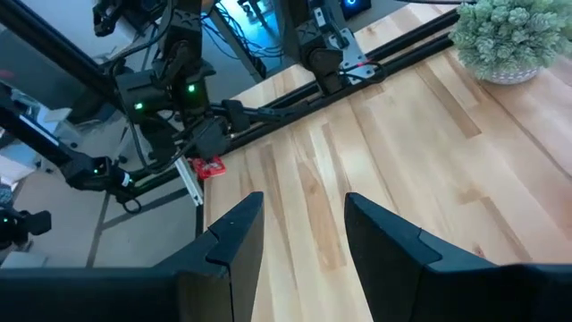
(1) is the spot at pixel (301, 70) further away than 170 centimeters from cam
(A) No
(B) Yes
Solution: A
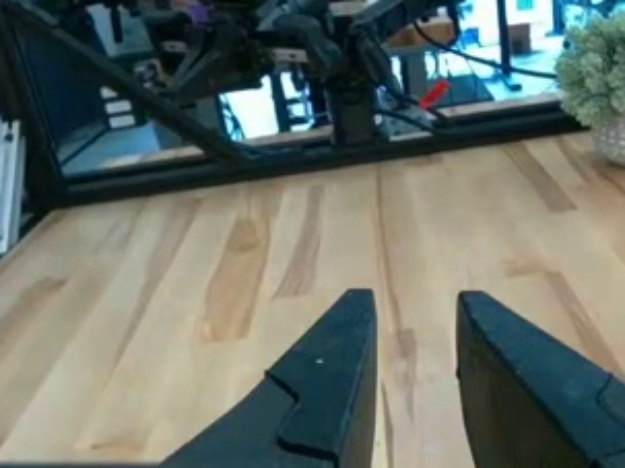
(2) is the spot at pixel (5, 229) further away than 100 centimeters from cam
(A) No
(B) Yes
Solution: A
